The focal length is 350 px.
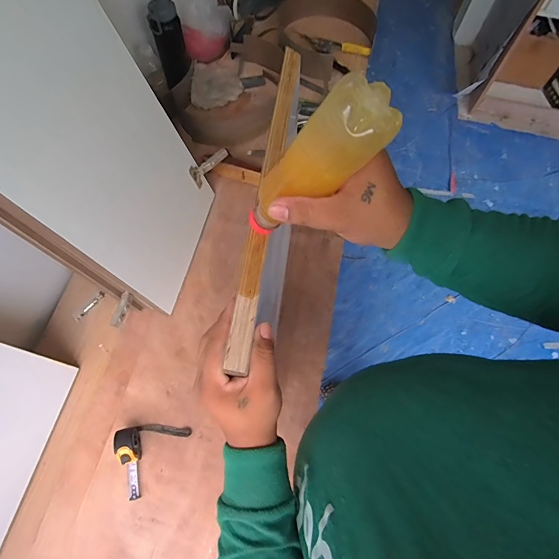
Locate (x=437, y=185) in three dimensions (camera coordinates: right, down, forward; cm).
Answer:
(76.2, -45.3, 171.2)

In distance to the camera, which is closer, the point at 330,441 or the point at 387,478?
the point at 387,478

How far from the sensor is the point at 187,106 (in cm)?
104.9

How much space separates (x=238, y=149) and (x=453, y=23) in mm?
2053

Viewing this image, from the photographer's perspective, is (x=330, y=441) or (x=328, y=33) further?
(x=328, y=33)

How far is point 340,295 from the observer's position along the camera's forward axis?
145.4cm

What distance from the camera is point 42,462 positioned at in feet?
2.239

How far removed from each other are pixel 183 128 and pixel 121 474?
862 millimetres

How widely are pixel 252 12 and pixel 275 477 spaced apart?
4.560ft

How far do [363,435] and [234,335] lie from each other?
5.60 inches

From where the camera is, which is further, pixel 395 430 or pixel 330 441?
pixel 330 441

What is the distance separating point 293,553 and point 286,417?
412 mm

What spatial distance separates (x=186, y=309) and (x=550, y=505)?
72.2 cm

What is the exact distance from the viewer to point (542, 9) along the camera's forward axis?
1.477 meters

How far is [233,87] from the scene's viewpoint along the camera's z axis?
3.568 feet

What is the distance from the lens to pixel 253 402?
0.320 m

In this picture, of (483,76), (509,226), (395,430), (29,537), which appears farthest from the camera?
(483,76)

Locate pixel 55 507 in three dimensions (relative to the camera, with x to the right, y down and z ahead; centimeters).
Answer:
(-40.9, 41.6, 64.9)

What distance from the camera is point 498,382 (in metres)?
0.250

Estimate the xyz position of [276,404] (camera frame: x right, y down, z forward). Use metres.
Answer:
(-0.002, 0.116, 0.328)

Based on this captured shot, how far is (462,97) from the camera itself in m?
1.835

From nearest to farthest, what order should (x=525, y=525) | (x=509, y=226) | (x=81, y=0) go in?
(x=525, y=525)
(x=509, y=226)
(x=81, y=0)

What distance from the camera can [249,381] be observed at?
32.0 cm
